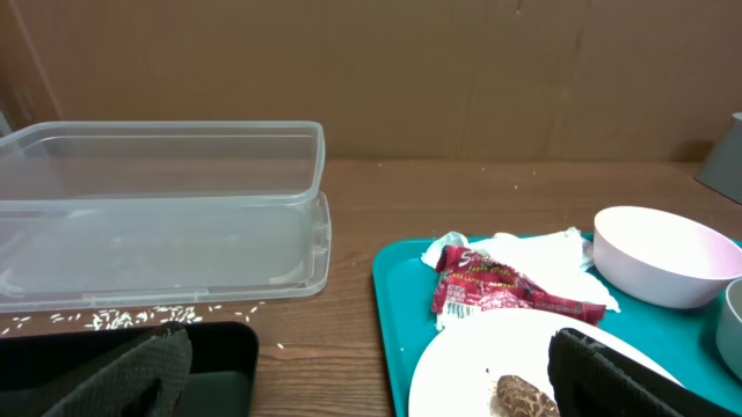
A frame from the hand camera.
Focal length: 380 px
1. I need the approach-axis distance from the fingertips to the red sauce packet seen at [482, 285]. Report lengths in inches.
Approximately 7.3 in
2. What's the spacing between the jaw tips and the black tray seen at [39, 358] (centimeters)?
Approximately 27.8 cm
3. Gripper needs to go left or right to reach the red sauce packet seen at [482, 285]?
Right
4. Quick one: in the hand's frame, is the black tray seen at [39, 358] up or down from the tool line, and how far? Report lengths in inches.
Down: 5.0 in
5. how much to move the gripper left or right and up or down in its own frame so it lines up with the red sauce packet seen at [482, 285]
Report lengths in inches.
Right: 3.7 in, down: 4.9 in
